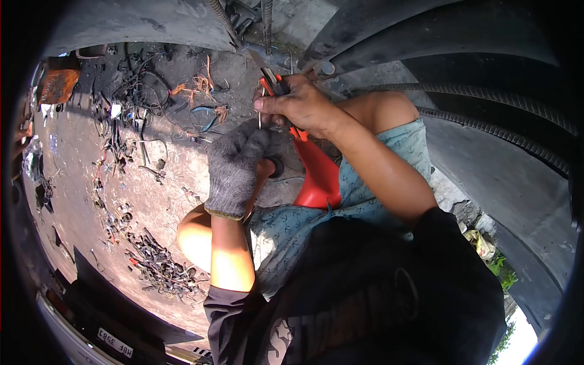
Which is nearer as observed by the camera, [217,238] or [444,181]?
[217,238]

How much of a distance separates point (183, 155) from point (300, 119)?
0.684 metres

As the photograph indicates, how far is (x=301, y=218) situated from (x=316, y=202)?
46 mm

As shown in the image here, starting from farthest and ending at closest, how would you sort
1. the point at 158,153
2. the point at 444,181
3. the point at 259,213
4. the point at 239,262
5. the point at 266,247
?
1. the point at 444,181
2. the point at 158,153
3. the point at 259,213
4. the point at 266,247
5. the point at 239,262

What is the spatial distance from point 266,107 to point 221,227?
177mm

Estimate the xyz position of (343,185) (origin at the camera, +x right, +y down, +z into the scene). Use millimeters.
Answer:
(95, 1, 380)

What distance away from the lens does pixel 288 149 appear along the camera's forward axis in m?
0.749

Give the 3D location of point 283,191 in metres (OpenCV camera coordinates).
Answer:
(-0.061, 0.031, 0.825)

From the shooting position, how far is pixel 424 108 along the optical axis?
0.863 ft

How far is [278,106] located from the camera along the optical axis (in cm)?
20.8

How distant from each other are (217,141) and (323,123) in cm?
13.9

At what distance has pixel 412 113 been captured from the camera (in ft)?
0.873

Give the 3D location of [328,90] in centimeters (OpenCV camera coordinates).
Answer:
(9.6, -28.5, 51.3)

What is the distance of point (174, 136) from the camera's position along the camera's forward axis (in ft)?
2.113

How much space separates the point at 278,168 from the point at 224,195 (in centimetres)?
48.4

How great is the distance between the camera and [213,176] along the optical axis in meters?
0.232

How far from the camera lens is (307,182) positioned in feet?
1.380

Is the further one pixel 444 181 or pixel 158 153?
pixel 444 181

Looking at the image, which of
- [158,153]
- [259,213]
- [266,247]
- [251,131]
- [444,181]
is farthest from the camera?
[444,181]

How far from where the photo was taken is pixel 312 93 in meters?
0.201

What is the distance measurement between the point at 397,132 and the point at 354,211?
17.0cm

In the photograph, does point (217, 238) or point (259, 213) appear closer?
point (217, 238)

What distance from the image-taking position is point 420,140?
10.73 inches
